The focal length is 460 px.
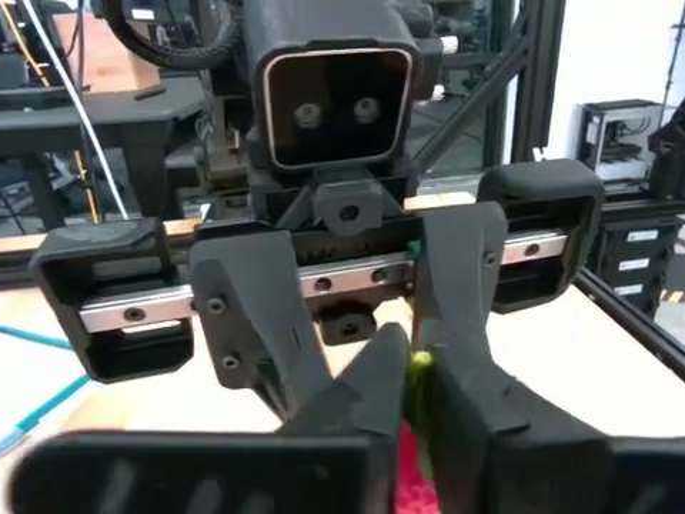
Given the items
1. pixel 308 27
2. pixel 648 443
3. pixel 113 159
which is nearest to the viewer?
pixel 648 443

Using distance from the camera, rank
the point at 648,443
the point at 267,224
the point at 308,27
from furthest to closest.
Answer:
the point at 267,224
the point at 308,27
the point at 648,443

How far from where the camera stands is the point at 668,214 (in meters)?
0.601

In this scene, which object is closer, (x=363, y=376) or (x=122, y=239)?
(x=363, y=376)

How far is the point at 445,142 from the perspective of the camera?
1.870 feet

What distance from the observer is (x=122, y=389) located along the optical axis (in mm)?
381

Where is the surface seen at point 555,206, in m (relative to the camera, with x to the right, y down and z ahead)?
(0.080, -0.019, 0.169)

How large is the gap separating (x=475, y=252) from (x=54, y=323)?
0.450 meters

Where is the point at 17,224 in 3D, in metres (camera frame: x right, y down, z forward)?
(-1.779, -0.175, 2.627)

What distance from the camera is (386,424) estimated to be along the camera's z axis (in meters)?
0.060

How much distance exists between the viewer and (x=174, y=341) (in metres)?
0.166

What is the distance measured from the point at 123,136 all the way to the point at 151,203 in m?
0.127

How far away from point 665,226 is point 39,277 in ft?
2.330

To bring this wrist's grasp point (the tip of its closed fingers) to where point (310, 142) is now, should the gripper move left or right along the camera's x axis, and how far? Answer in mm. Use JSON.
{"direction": "left", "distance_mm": 27}

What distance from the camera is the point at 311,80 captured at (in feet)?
0.435

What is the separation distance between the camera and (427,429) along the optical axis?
90 millimetres

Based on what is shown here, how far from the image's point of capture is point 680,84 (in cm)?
302.5

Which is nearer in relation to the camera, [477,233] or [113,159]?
[477,233]

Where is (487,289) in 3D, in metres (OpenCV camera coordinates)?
(0.045, 0.010, 0.142)

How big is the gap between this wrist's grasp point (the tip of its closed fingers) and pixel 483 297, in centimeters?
4.2

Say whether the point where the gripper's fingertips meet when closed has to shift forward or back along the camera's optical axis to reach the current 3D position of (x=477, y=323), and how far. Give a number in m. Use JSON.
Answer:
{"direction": "forward", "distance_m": 0.018}

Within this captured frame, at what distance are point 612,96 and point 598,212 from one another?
370.2cm

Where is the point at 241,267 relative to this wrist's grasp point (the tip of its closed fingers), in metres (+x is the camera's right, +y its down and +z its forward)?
(-0.044, -0.017, 0.022)

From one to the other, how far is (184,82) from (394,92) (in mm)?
1096

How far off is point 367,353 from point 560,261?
0.128 m

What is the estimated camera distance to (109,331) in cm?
15.7
